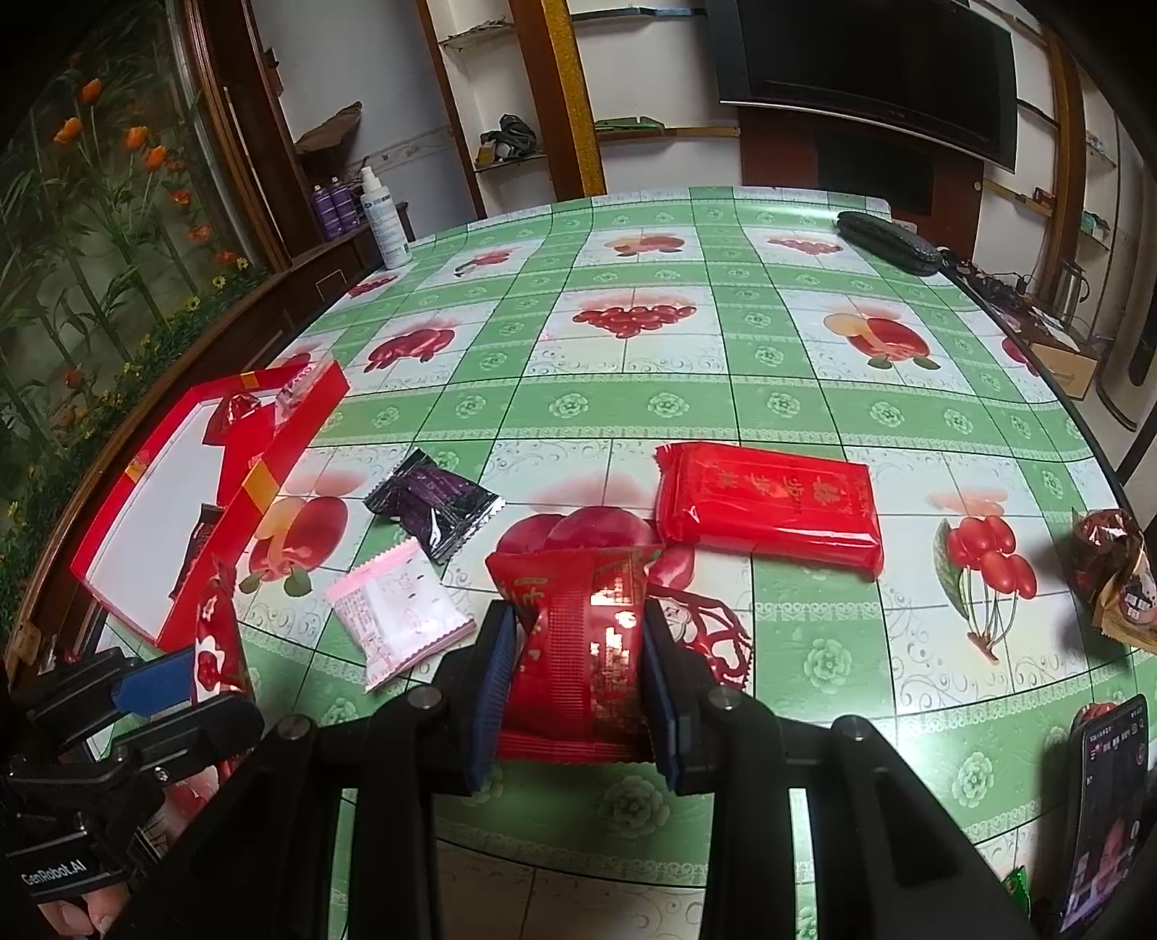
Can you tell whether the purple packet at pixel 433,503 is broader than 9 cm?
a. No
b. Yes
a.
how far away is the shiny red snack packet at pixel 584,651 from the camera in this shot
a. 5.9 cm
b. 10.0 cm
b.
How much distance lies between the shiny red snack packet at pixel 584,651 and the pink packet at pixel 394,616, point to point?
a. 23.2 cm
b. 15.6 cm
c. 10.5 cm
c.
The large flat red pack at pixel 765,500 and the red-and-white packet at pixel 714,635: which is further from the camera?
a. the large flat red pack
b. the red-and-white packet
a.
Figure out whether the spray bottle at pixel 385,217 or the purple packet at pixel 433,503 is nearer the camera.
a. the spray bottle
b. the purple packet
b.
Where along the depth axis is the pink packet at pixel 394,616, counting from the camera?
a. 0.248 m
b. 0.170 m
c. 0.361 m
b.
